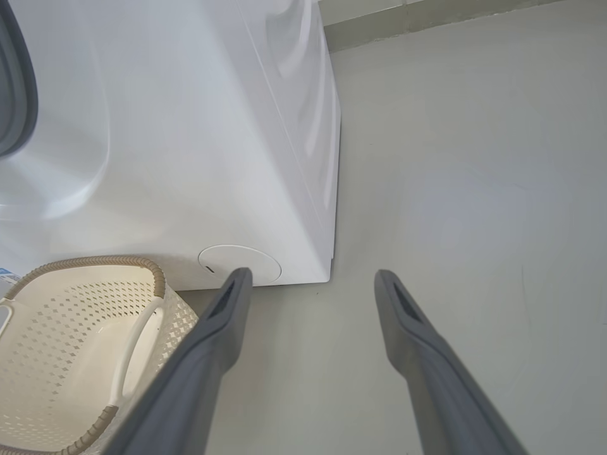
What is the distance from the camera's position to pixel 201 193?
0.934 ft

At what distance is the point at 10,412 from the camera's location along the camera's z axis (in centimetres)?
38.4

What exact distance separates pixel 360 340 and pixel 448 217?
0.705 feet

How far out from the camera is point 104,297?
0.467 metres

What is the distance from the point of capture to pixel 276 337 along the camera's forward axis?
0.405 metres

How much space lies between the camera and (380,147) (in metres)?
0.567

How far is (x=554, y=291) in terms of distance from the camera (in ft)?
1.110

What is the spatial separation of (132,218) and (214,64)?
0.212m

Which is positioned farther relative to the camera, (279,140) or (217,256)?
(217,256)

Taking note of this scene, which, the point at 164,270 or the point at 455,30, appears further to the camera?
the point at 455,30

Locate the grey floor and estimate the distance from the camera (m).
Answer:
[499, 190], 0.438 m

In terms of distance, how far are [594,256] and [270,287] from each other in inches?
15.98

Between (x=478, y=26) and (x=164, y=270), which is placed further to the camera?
(x=478, y=26)

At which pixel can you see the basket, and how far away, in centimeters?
(89,297), 47.0 centimeters

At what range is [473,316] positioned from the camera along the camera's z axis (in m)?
0.348

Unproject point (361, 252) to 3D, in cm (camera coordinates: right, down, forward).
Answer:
(8.5, 3.6, 44.6)

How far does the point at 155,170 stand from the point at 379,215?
0.326m

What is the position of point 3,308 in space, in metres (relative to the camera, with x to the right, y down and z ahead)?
(-0.421, 0.113, 0.414)

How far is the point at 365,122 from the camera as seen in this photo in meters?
0.622
